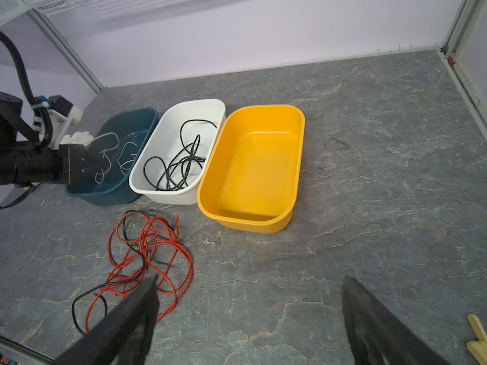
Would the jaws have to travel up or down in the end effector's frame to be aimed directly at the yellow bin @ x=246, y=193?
down
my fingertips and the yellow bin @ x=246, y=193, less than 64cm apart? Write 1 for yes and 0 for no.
1
